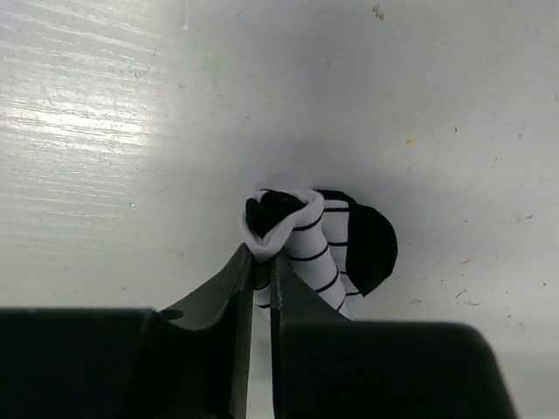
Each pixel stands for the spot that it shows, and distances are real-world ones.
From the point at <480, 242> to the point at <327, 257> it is 10.3 centimetres.
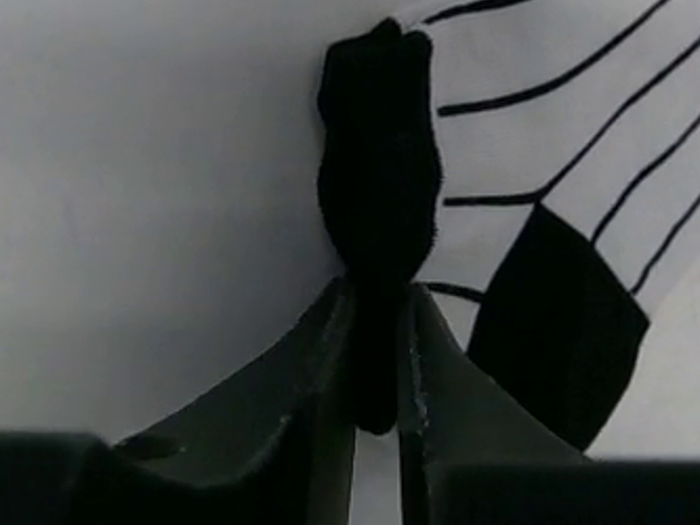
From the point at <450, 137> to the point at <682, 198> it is 6.5 centimetres.
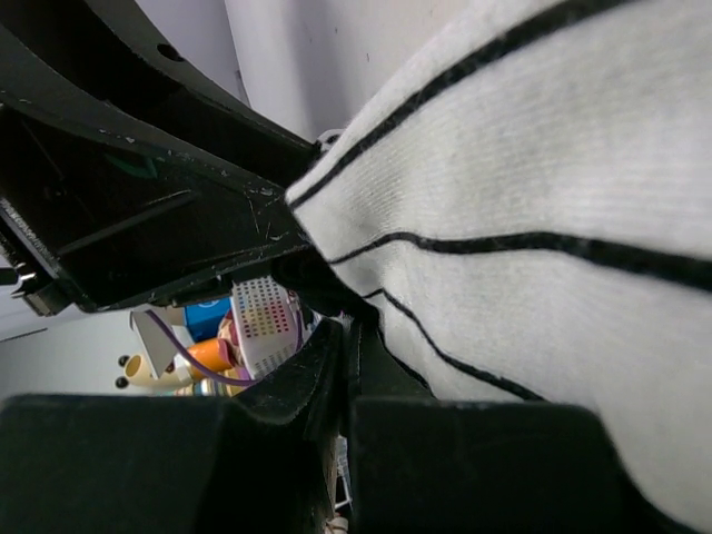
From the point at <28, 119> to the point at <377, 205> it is 10.4 centimetres.
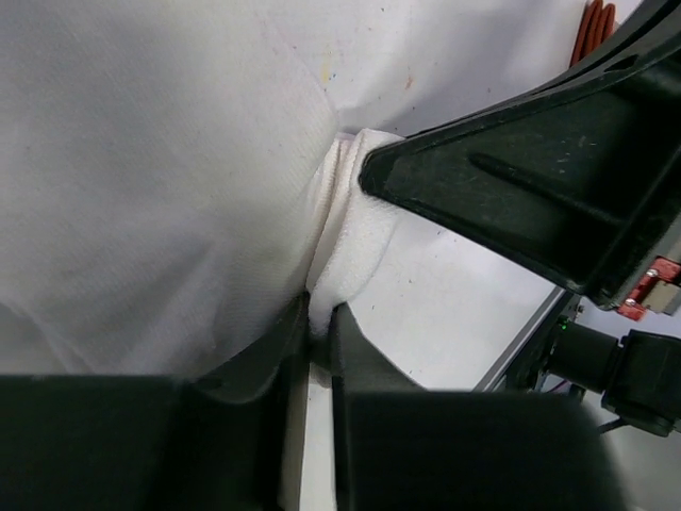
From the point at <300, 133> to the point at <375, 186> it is 2.9 centimetres.
